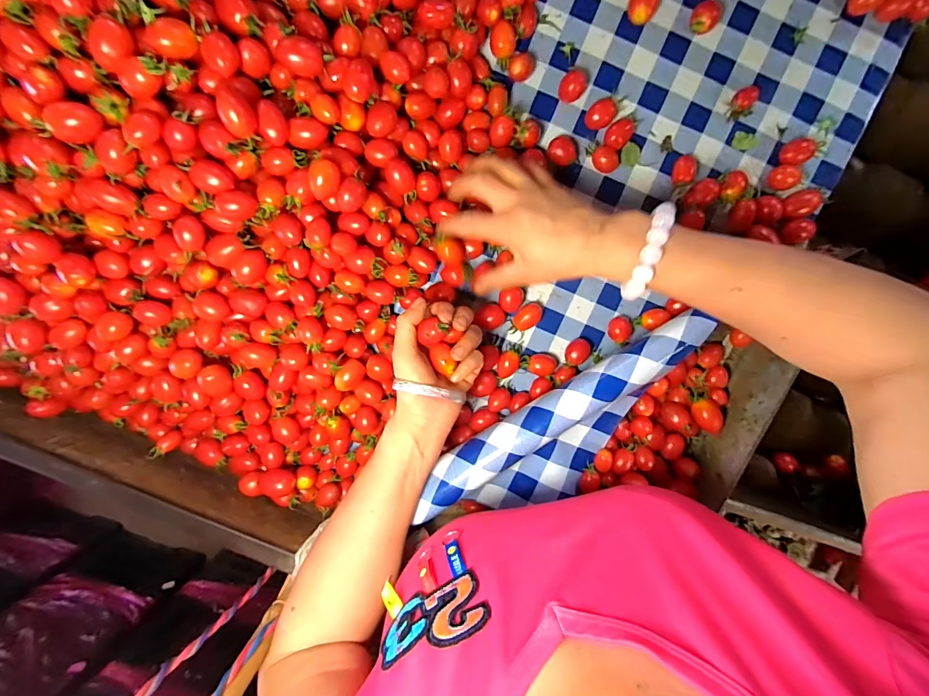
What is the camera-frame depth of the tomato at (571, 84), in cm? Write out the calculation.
Edges: (573, 69), (573, 102)
Real size across the view ≈ 3.3 cm
Size in the image = 102 - 69 = 33 px
Focal length ≈ 400 px
Depth = focal length * real size / size in the image = 400 * 3.3 / 33 = 40.0 cm
